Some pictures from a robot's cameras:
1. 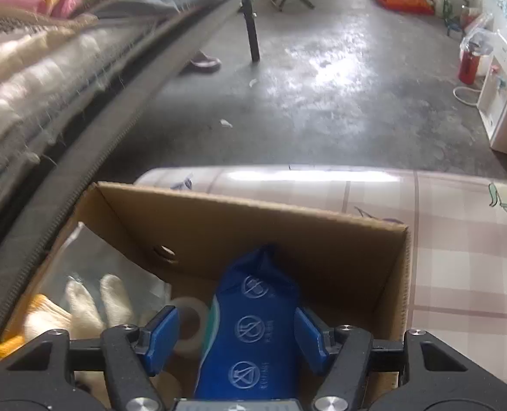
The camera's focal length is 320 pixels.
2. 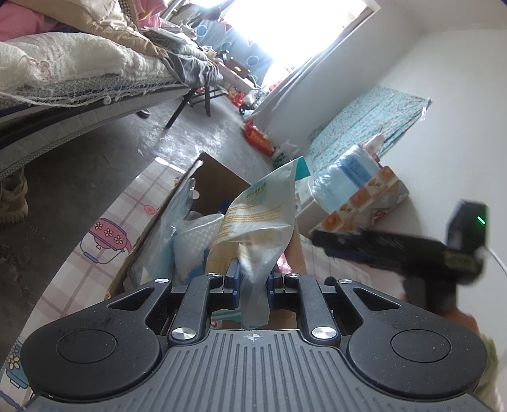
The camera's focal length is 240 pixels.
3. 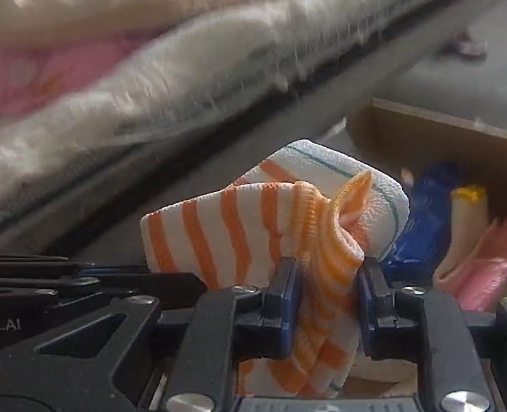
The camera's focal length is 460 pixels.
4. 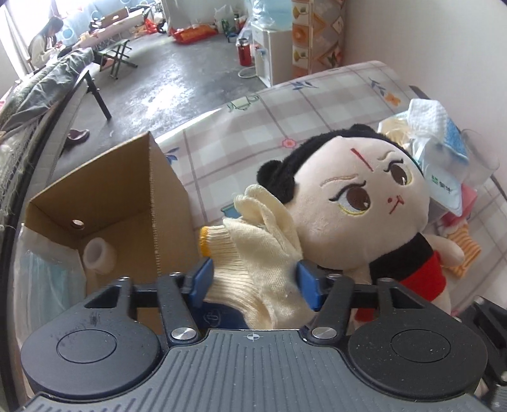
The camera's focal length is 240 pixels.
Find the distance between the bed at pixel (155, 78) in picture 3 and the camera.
Approximately 24.0 in
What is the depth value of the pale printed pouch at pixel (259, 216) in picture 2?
Approximately 5.6 in
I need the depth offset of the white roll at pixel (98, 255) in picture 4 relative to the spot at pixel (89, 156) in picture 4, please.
Approximately -30.2 in
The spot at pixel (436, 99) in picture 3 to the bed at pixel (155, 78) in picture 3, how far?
Approximately 38.3 in
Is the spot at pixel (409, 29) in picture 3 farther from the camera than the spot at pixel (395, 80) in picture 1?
No
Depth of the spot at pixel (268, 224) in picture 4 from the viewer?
Approximately 5.4 in
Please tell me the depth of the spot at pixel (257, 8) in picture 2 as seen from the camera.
Approximately 104.9 in
